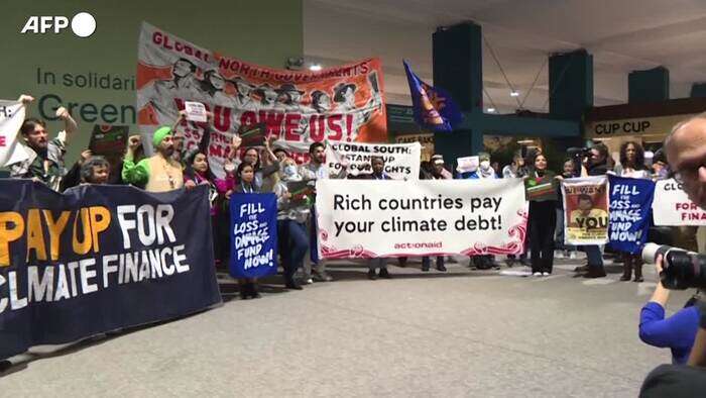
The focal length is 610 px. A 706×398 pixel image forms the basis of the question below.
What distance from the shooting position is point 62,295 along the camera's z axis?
14.2ft

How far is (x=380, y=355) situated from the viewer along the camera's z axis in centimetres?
410

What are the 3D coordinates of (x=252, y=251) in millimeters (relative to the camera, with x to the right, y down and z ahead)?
(-1043, 540, 6316)

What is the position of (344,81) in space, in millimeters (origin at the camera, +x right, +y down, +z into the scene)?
(-123, -1684, 8711)

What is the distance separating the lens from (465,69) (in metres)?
14.0

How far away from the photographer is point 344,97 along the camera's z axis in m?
8.68

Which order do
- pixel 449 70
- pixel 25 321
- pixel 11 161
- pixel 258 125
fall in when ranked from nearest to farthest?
1. pixel 25 321
2. pixel 11 161
3. pixel 258 125
4. pixel 449 70

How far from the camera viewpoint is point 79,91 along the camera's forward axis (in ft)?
27.4

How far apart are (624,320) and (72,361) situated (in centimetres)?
427

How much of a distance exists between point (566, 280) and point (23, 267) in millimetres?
5710

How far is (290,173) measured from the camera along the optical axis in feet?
24.2

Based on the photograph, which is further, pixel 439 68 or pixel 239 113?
pixel 439 68

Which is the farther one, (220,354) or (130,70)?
(130,70)

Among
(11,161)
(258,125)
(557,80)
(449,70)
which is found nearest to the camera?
(11,161)

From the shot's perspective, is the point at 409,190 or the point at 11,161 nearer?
the point at 11,161

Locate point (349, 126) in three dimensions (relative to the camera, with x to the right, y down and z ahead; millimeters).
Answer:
(-51, -1040, 8766)

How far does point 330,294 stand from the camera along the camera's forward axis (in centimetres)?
645

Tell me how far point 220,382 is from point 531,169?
5526 mm

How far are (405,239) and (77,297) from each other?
4025mm

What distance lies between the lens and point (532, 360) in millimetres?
3936

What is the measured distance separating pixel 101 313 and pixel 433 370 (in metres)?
2.57

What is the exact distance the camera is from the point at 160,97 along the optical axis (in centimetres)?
717

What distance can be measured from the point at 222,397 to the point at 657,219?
19.2 ft
